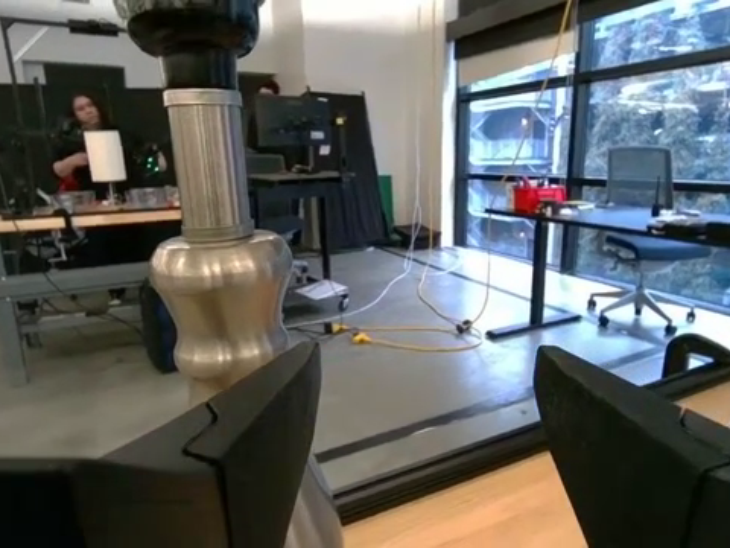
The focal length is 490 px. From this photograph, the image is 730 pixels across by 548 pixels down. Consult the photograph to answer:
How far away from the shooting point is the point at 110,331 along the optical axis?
3.255 meters

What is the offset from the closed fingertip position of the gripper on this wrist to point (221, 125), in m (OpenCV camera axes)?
(-0.050, -0.058, 0.019)

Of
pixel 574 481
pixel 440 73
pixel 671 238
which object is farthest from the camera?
pixel 440 73

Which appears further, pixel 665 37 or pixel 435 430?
pixel 665 37

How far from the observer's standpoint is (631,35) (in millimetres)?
3525

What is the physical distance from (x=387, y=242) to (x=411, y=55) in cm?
195.5

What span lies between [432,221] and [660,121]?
2.440 metres

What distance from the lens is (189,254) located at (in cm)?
13.0

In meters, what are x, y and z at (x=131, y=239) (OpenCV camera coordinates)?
(-1.300, -0.190, 2.779)

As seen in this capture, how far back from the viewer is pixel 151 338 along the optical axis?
2.605 meters

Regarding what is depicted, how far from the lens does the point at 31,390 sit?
2.472 meters

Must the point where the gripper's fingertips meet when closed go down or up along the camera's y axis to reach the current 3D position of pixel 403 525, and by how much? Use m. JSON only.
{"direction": "down", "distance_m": 0.168}

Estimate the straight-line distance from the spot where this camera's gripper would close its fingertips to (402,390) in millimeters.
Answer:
2322

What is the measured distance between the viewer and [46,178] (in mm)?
2759

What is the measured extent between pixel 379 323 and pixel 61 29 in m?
2.614

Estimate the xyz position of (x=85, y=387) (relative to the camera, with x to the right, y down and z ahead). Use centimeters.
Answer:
(-139.7, 56.8, 248.8)

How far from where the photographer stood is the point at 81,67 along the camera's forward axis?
377.0 centimetres

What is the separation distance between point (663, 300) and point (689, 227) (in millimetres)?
1825

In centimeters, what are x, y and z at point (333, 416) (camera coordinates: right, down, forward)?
(-13.4, 62.1, 214.7)

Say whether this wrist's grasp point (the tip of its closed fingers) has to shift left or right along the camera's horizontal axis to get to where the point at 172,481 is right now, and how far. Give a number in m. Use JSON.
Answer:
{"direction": "left", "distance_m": 0.032}

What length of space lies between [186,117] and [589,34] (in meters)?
4.501

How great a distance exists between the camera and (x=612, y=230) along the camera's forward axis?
2.062m

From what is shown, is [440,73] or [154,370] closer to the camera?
[154,370]

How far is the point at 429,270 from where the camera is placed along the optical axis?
4.521m

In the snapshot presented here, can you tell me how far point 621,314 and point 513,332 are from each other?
33.11 inches

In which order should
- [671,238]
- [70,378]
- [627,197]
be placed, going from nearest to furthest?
1. [671,238]
2. [70,378]
3. [627,197]

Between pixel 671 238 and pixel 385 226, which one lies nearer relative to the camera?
pixel 671 238
